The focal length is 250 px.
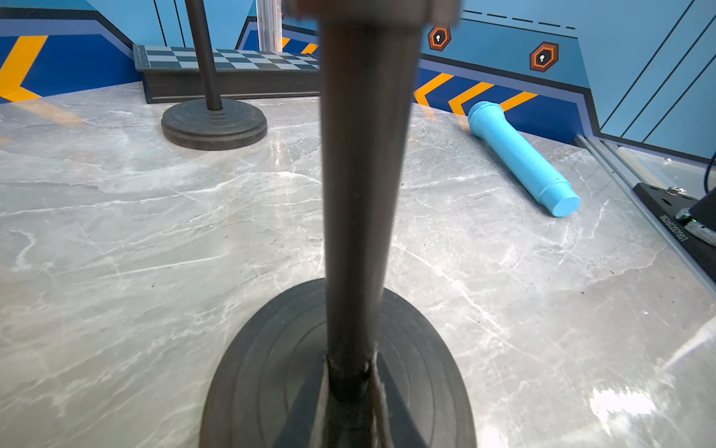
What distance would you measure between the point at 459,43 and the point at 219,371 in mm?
630

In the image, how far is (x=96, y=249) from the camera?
0.521 ft

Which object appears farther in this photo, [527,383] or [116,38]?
[116,38]

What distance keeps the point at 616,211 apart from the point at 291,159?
0.377 meters

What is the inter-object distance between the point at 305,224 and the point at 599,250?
0.267 m

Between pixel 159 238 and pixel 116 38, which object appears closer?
pixel 159 238

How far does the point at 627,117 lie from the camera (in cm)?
46.4

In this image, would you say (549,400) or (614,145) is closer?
(549,400)

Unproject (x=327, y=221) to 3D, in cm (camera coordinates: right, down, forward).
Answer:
(-0.5, 0.0, 5.1)

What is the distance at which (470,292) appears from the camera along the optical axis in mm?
174

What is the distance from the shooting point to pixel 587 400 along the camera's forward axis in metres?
0.132

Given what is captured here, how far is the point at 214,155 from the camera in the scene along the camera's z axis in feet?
0.856

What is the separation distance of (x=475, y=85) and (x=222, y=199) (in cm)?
55.4

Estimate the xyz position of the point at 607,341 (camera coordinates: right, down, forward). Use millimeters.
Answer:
(164, 73, 159)

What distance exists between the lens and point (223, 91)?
1.244 ft

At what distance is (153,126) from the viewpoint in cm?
28.9

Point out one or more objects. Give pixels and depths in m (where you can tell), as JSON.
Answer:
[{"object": "blue microphone", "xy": [522, 159], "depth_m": 0.300}, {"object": "dark pole", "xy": [361, 174]}]

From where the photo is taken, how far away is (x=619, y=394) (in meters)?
0.136
